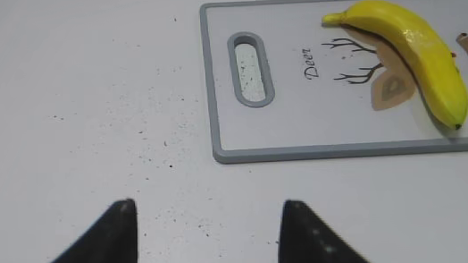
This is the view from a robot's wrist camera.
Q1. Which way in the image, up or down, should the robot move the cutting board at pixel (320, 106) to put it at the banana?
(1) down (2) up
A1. 2

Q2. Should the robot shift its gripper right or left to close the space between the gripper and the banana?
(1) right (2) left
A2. 1

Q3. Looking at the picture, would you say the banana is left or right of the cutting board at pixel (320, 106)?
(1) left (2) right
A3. 2

